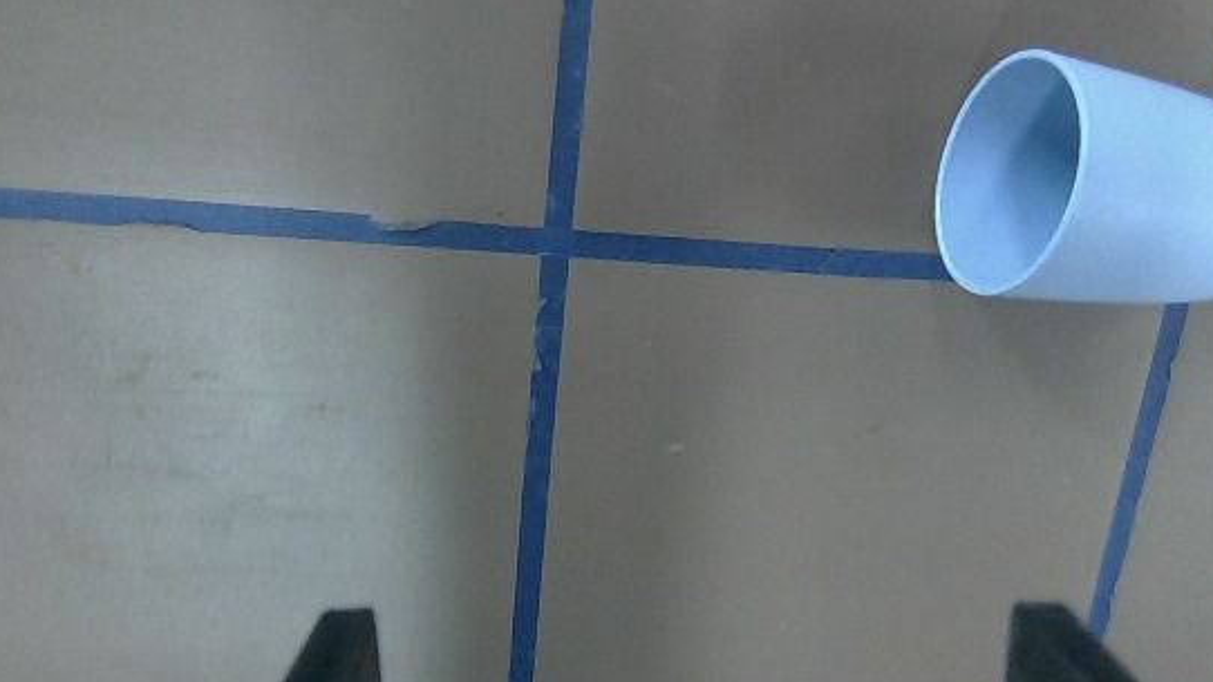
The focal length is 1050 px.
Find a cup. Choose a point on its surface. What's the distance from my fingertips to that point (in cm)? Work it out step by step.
Where the fingertips would meet: pixel (691, 635), depth ~ 15.9 cm
Cup: pixel (1093, 184), depth ~ 30.4 cm
Forward = object depth - fingertip depth = 30.4 - 15.9 = 14.5 cm
Right of the fingertips ~ 12.7 cm
Down from the fingertips ~ -9.6 cm
Straight-line distance = sqrt(forward**2 + right**2 + down**2) = sqrt(14.5**2 + 12.7**2 + (-9.6)**2) = 21.5 cm
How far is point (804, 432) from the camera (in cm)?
40.0
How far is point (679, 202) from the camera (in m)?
0.37
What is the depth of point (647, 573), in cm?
40.9
